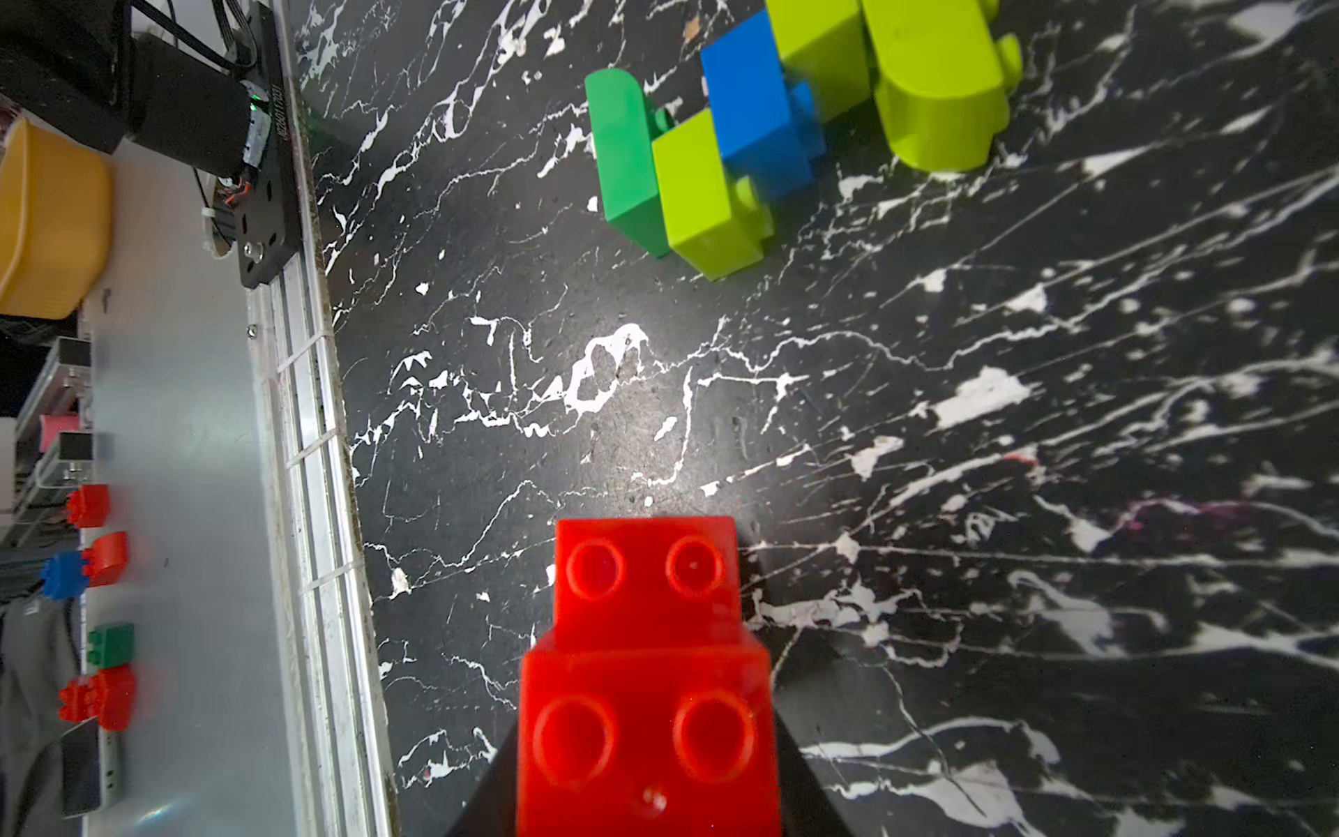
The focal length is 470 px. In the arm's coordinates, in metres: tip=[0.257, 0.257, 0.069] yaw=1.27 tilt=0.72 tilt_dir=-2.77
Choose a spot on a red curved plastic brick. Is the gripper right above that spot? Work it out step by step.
Red curved plastic brick: pixel (648, 736)
Where the gripper would land: (744, 612)
Error right in the image ≈ 0.019 m (as if seen from straight overhead; perspective puts the point's pixel left of the landing spot)
Error up in the image ≈ 0.014 m (as if seen from straight overhead; perspective puts the point's pixel below the landing spot)
Image right, in the arm's axes = (cos(yaw), sin(yaw)) = (cos(1.27), sin(1.27)) = (0.296, 0.955)
Image up, in the arm's axes = (-sin(yaw), cos(yaw)) = (-0.955, 0.296)
Move = error right × image right + error up × image up = 0.019 × (0.296, 0.955) + 0.014 × (-0.955, 0.296) = (-0.008, 0.022) m
Goal = tip + move = (0.257, 0.257) + (-0.008, 0.022) = (0.249, 0.279) m
Distance to move = √((-0.008)² + 0.022²) = 0.023 m
Lined up (within 0.02 m)? 0.023 ≥ 0.02, so no
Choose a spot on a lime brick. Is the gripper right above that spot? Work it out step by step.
Lime brick: pixel (718, 219)
Where the gripper would land: (744, 612)
Error right in the image ≈ 0.004 m
Error up in the image ≈ 0.104 m
Image right, in the arm's axes = (cos(yaw), sin(yaw)) = (cos(1.27), sin(1.27)) = (0.296, 0.955)
Image up, in the arm's axes = (-sin(yaw), cos(yaw)) = (-0.955, 0.296)
Move = error right × image right + error up × image up = 0.004 × (0.296, 0.955) + 0.104 × (-0.955, 0.296) = (-0.098, 0.035) m
Goal = tip + move = (0.257, 0.257) + (-0.098, 0.035) = (0.159, 0.292) m
Distance to move = √((-0.098)² + 0.035²) = 0.104 m
Lined up (within 0.02 m)? 0.104 ≥ 0.02, so no
